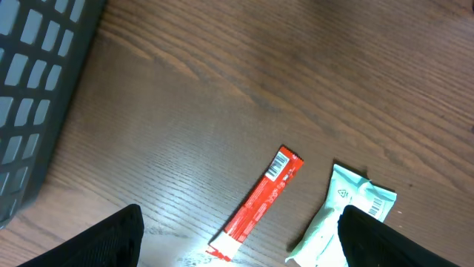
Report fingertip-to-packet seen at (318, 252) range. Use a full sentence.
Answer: From the fingertips, the distance to the packet seen at (318, 252) comes to 8.7 inches.
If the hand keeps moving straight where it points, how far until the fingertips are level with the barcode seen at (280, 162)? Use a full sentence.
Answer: Only counting the approach direction, the barcode seen at (280, 162) is forward of the fingertip plane by 6.7 inches.
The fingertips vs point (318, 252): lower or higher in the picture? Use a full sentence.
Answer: In the picture, the fingertips appear higher than point (318, 252).
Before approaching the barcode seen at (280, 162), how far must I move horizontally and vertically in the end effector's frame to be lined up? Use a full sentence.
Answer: The in-plane displacement from the gripper axis to the barcode seen at (280, 162) amounts to 1.9 inches right and 3.2 inches down.
